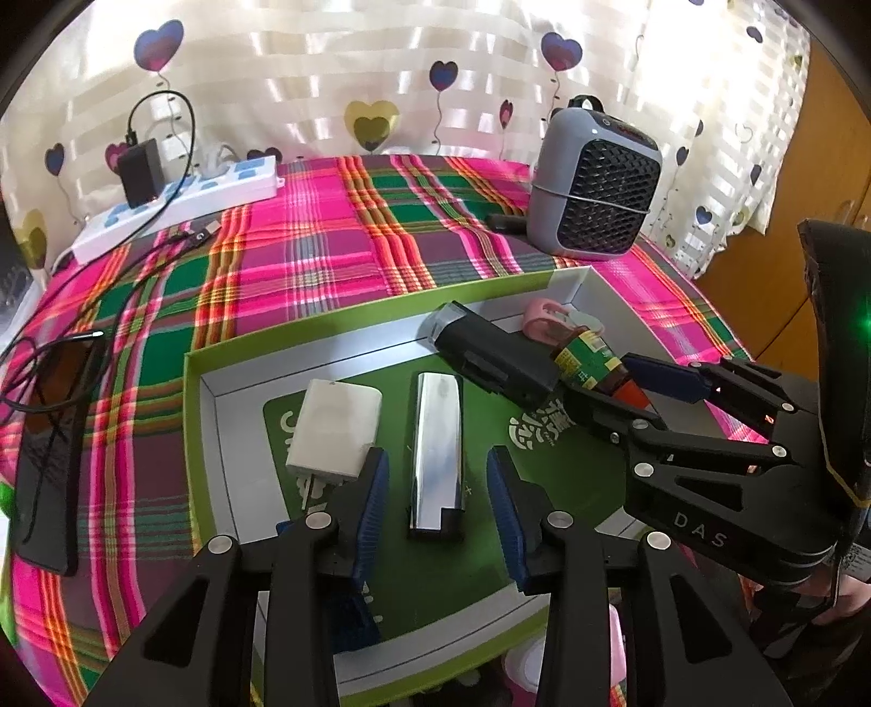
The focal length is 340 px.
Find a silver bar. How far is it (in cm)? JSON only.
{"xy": [436, 487], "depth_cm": 12.6}
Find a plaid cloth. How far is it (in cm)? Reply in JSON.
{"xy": [352, 229], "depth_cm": 24.2}
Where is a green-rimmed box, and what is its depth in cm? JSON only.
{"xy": [449, 609], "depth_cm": 10.5}
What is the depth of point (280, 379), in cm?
15.3
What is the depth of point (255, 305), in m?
0.18
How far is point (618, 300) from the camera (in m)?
0.19
